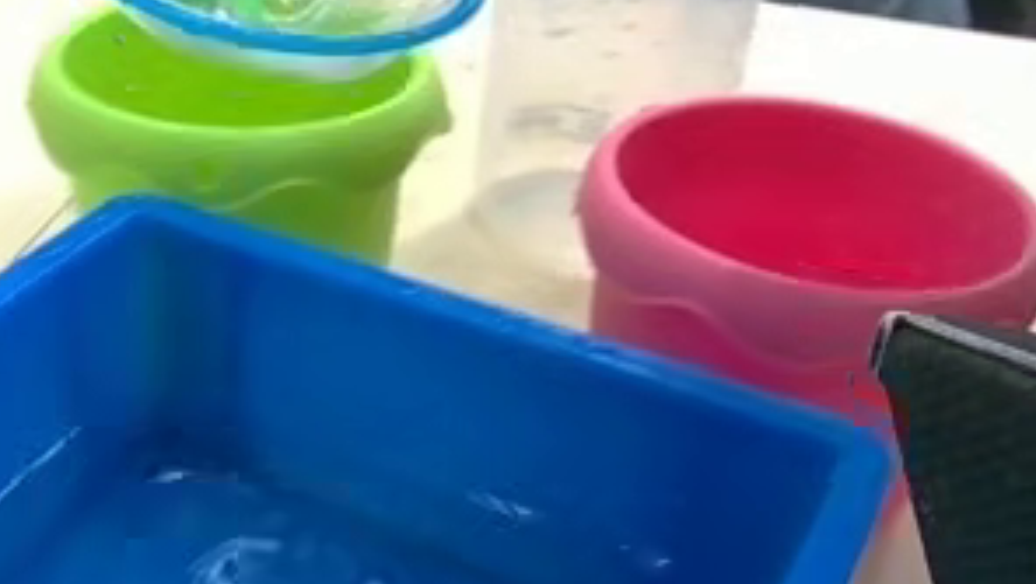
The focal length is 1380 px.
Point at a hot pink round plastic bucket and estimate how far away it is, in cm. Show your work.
Location: (775, 288)
Endpoints: (590, 174), (1027, 325)
Size in the image = √((1027 - 590)² + (325 - 174)²) = 462 px
Actual size ≈ 10.0 cm
Distance from the camera = focal length · actual size / size in the image = 1380 · 10.0 / 462 = 29.9 cm
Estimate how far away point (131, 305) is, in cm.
33.6
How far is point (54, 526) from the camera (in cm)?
32.9
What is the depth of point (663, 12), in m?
0.43
